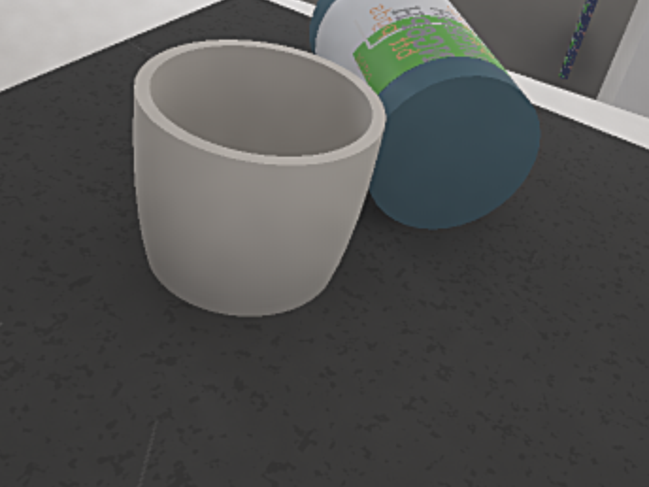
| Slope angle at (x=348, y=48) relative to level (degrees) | 66 |
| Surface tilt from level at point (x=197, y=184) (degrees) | 89 |
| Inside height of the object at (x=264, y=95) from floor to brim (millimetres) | 60 |
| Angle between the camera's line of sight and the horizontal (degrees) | 38 |
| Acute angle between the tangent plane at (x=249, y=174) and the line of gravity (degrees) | 0 |
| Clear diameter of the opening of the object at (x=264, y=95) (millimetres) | 69 |
